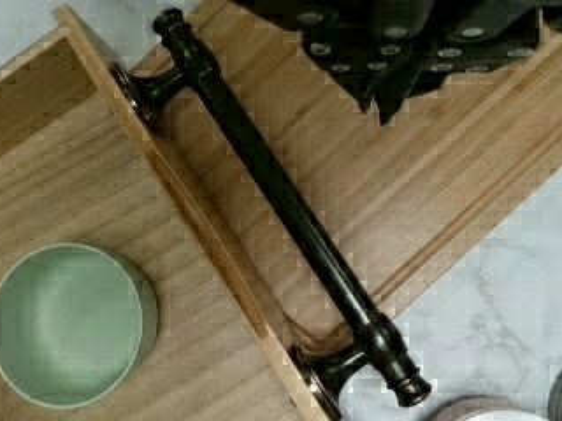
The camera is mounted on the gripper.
<question>The dark handle at (285, 206): less than 600 millimetres from camera? (Y/N)</question>
<answer>Y</answer>
<question>Estimate depth: the spot at (336, 353).</question>
<answer>It's 354 millimetres away.</answer>
<question>depth from camera for the spot at (167, 379)</question>
<answer>419 millimetres from the camera.</answer>
<question>What distance is the spot at (538, 106) from the camera at?</question>
<answer>Estimated at 429 millimetres.</answer>
<question>Which is nearer to the camera, would you say: the spot at (325, 390) or the spot at (367, 162)?</question>
<answer>I'd say the spot at (325, 390).</answer>
<question>Distance from the dark handle at (285, 206) to the spot at (538, 106)?</question>
<answer>224 millimetres</answer>
